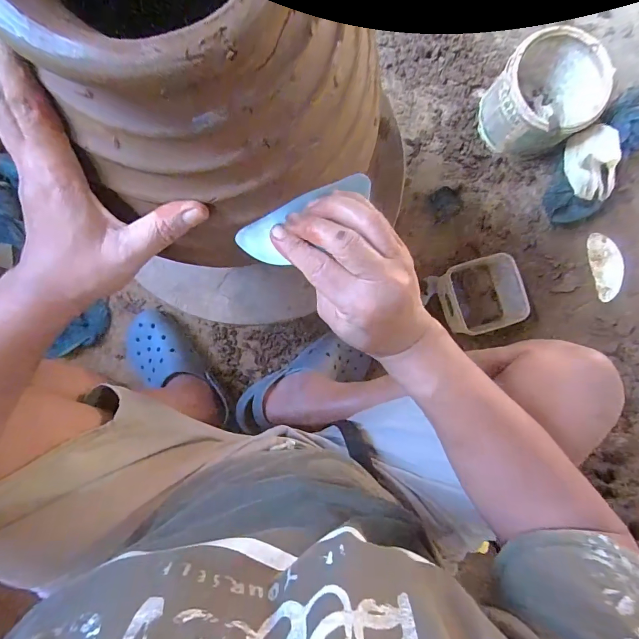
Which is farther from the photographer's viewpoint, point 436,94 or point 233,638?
point 436,94

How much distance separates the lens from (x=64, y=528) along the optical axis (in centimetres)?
39.1

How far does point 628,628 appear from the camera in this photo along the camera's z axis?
0.217 metres

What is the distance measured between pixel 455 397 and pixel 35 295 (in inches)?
13.01

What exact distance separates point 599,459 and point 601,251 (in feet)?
1.329

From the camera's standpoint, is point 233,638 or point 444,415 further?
point 444,415

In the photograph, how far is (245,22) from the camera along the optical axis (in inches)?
6.79

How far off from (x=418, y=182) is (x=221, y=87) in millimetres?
645

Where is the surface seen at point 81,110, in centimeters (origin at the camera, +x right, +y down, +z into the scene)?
(-13.4, -11.8, 21.3)

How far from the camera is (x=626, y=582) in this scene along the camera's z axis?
0.250m

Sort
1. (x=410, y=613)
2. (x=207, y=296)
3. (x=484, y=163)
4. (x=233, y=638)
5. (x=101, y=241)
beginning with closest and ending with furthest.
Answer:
1. (x=233, y=638)
2. (x=410, y=613)
3. (x=101, y=241)
4. (x=207, y=296)
5. (x=484, y=163)

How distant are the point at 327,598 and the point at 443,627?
68 mm

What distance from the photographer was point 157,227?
9.94 inches

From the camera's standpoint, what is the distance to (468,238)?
2.507 feet

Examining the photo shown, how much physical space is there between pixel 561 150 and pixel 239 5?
2.561 ft

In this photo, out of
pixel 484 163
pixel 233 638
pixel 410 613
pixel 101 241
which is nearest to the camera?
pixel 233 638

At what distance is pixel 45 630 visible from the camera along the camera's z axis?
19.7 cm

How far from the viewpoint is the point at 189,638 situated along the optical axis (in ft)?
0.619

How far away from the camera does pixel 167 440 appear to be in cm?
44.0

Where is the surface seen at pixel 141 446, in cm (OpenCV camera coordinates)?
(-19.4, 13.8, 41.2)

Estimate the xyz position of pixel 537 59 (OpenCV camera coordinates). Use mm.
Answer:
(416, -495, 720)

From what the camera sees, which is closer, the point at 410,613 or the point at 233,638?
the point at 233,638

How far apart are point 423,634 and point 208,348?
2.057ft
